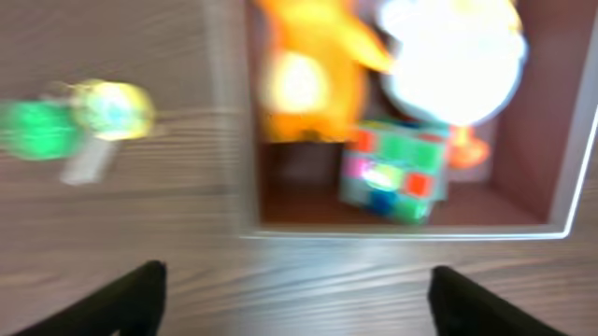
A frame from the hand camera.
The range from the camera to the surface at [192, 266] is 314 millimetres.
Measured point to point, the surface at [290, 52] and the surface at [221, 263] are 222 millimetres apart.
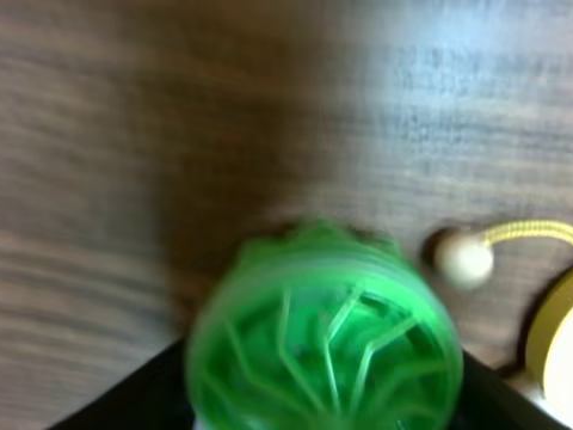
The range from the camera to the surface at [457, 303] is 90 millimetres.
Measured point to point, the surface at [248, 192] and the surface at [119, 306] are 43 millimetres apart.
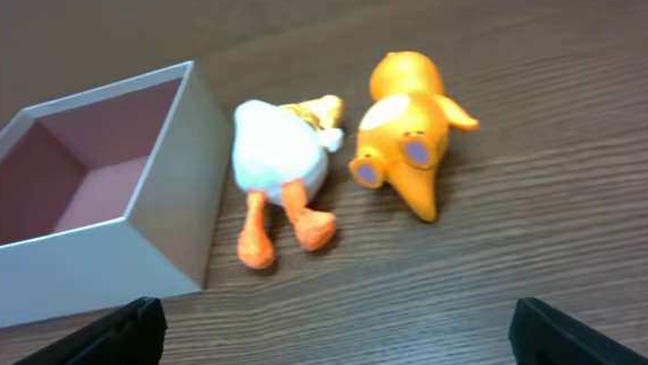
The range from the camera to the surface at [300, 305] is 246 millimetres.
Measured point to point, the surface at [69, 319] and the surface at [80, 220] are 119 millimetres apart.
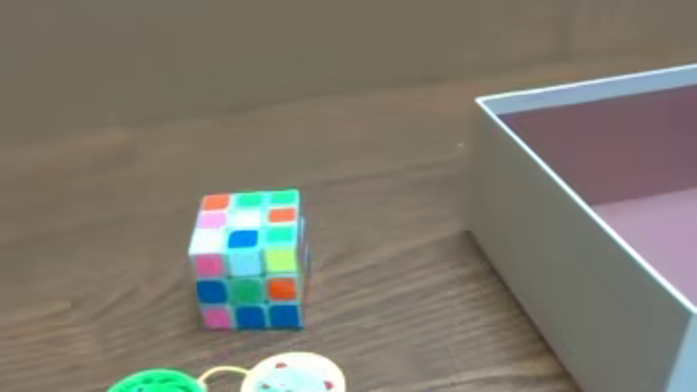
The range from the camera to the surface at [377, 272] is 390 millimetres.
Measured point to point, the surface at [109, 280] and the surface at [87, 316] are 34 millimetres apart.
